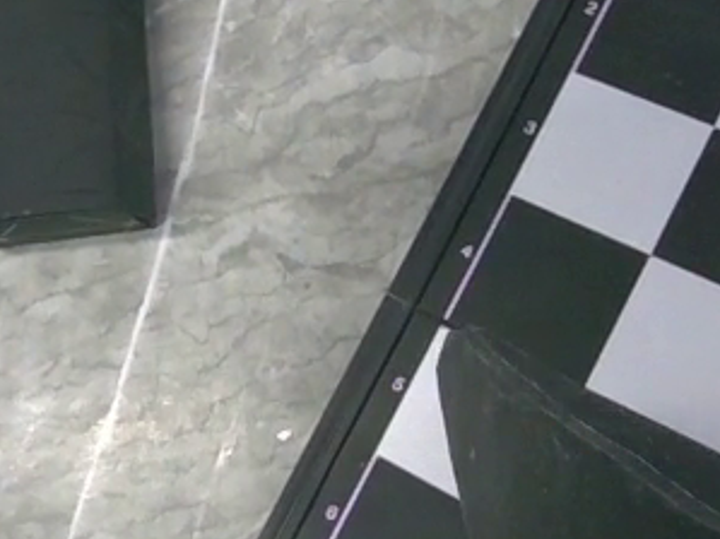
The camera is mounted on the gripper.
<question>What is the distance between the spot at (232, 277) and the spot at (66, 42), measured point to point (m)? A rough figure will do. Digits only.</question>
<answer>0.08</answer>
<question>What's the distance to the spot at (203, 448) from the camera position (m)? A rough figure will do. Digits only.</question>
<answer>0.29</answer>
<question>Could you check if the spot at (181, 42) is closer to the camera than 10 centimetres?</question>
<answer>no</answer>
